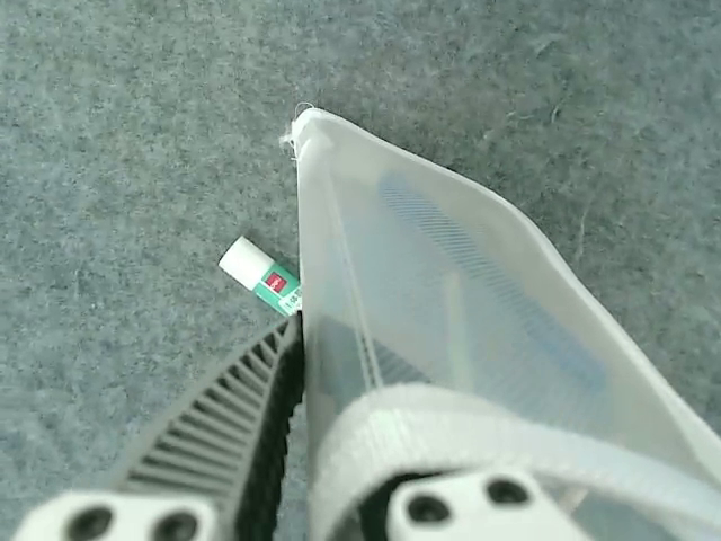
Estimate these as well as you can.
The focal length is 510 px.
| closer: the glue stick at (261, 277) or the spot at pixel (394, 451) | spot at pixel (394, 451) |
| lens-to-spot at pixel (256, 485) distance (m) | 0.088 |
| measured distance the glue stick at (261, 277) to the spot at pixel (256, 355) (m) | 0.141 |
| the spot at pixel (249, 372) distance to camera (m) | 0.109 |
| camera depth of the spot at pixel (553, 45) (m) | 0.283 |
